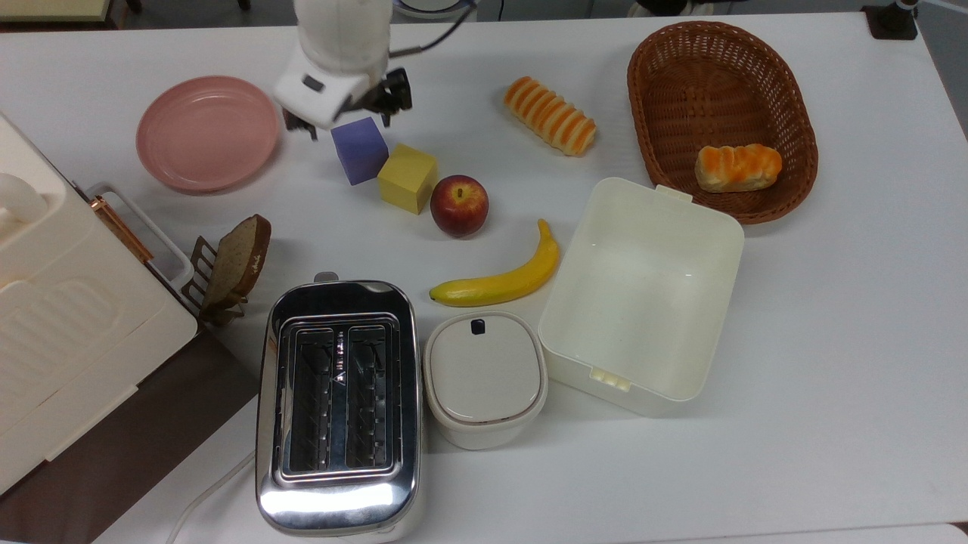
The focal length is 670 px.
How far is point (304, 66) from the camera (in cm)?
65.0
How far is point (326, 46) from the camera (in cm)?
61.3
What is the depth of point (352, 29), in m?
0.578
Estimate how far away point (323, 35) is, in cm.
59.0
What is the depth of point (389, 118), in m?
0.848
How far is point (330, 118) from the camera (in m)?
0.656
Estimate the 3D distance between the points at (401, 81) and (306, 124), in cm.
12.5
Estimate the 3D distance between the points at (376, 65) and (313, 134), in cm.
20.3
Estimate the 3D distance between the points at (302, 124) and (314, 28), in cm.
23.0
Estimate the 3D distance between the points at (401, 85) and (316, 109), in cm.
15.1
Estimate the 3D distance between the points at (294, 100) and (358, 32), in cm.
10.7
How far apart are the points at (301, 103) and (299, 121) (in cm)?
15.1
